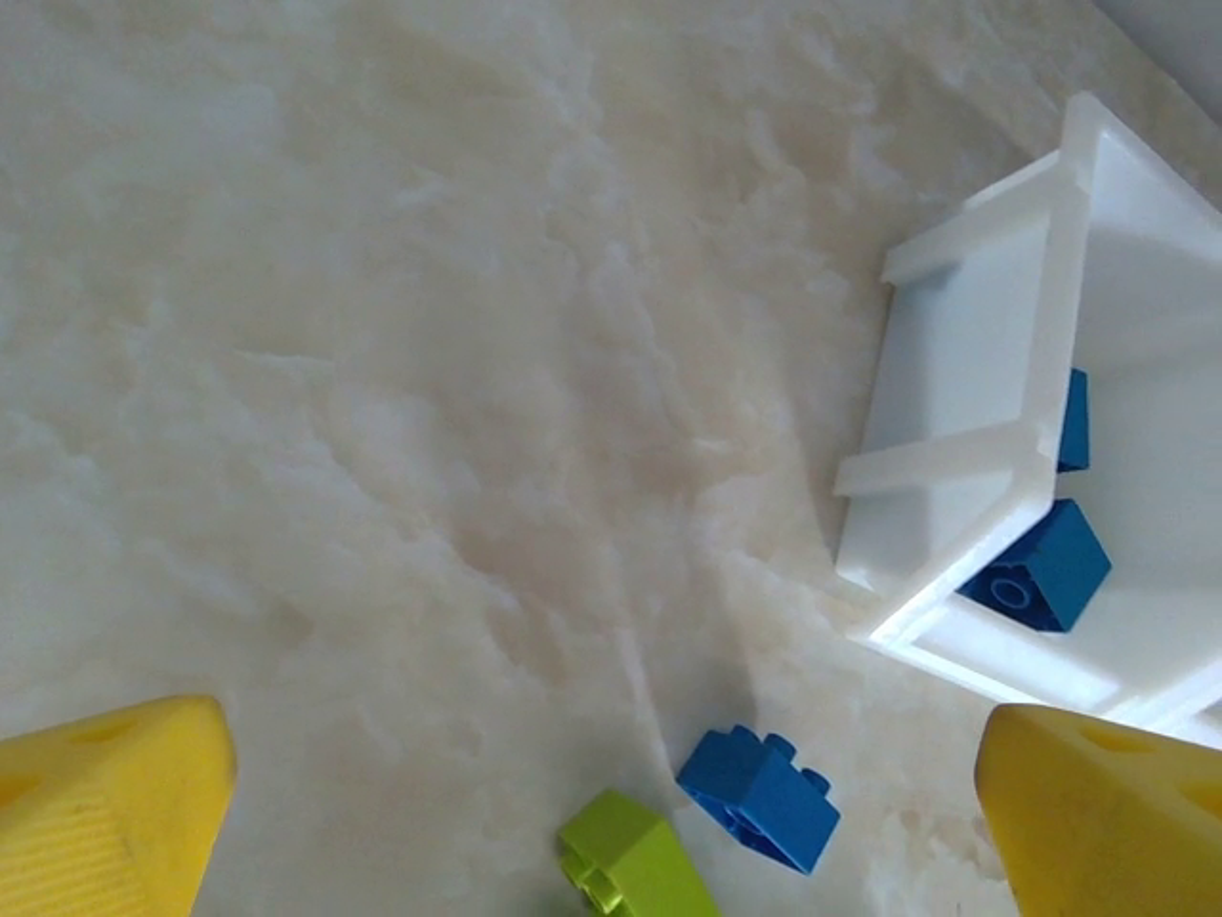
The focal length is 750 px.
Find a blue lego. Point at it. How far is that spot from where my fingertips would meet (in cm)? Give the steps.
Where the fingertips would meet: at (604, 739), depth ≈ 9.4 cm
Blue lego: at (760, 797), depth ≈ 19.9 cm
Forward = object depth − fingertip depth = 19.9 − 9.4 = 10.5 cm
Right of the fingertips ≈ 4.2 cm
Down from the fingertips ≈ 5.4 cm
Total distance = √(forward² + right² + down²) = √(10.5² + 4.2² + 5.4²) = 12.5 cm
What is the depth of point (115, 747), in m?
0.07
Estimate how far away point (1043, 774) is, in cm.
8.1
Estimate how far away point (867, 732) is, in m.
0.26
